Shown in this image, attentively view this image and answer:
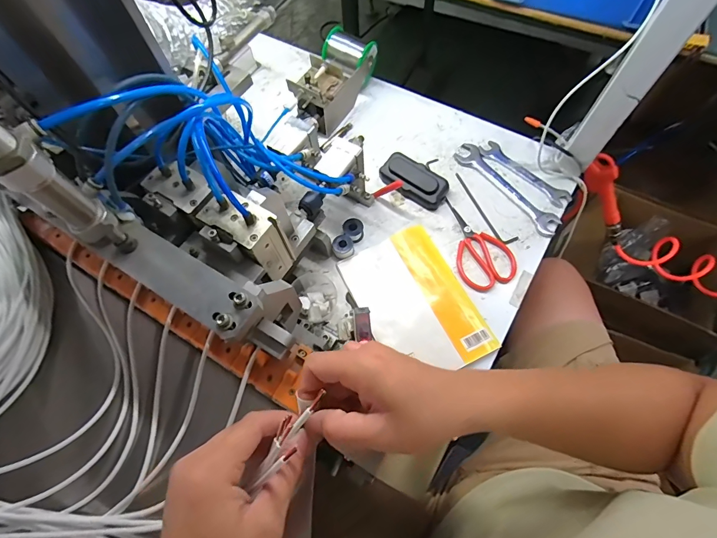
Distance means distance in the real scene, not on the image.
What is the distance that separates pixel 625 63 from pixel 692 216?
672mm

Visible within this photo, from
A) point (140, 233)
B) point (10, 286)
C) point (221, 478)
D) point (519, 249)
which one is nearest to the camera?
point (221, 478)

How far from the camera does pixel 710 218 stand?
87.0cm

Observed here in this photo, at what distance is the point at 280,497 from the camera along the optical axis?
0.230 metres

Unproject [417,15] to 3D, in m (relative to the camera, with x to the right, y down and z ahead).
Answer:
(0.241, -1.041, 1.505)

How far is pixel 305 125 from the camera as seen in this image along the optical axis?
504 millimetres

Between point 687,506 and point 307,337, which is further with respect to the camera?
point 307,337

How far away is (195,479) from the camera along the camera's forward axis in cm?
21.5

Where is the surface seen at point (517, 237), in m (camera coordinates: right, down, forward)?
(0.231, -0.046, 0.532)

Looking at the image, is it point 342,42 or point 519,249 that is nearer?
point 519,249

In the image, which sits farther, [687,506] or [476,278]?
[476,278]

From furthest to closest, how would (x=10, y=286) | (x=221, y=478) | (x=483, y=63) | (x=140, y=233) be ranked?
1. (x=483, y=63)
2. (x=10, y=286)
3. (x=140, y=233)
4. (x=221, y=478)

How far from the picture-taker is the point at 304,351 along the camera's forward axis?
1.133 ft

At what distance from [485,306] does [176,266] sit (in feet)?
1.243

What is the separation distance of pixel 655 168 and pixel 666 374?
44.02 inches

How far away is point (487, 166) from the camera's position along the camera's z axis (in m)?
0.585

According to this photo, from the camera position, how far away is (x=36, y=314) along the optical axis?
37.8 cm

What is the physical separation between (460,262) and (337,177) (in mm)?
210

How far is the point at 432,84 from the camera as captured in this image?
5.437 feet

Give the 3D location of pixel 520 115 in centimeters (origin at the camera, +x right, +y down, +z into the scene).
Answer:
(61.9, -58.8, 140.4)

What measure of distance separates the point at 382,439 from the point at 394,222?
0.368 meters

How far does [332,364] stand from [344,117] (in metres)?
0.509

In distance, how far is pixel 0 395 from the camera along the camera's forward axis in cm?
32.5
